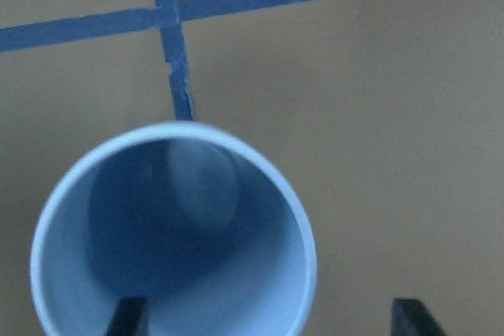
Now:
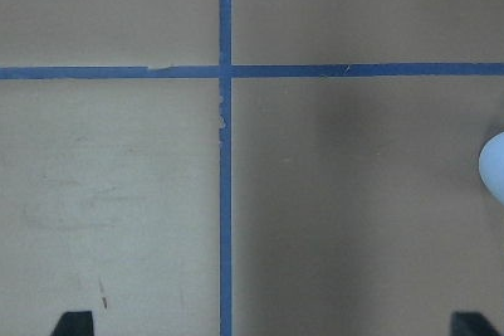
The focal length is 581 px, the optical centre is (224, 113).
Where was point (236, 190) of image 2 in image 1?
out of view
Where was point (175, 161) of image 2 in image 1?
out of view
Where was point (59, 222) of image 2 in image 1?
out of view
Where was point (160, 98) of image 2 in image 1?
out of view
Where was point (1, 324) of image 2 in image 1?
out of view
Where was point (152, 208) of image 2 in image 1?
out of view
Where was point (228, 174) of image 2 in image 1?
out of view
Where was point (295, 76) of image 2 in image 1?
out of view
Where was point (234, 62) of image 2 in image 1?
out of view
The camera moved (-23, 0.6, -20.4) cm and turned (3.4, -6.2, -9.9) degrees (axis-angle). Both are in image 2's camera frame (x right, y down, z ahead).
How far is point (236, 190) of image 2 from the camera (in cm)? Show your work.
Match in image 1: out of view, so can't triangulate
Estimated depth ≈ 48.2 cm
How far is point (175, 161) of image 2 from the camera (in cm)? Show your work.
Match in image 1: out of view, so can't triangulate
Estimated depth ≈ 48.1 cm
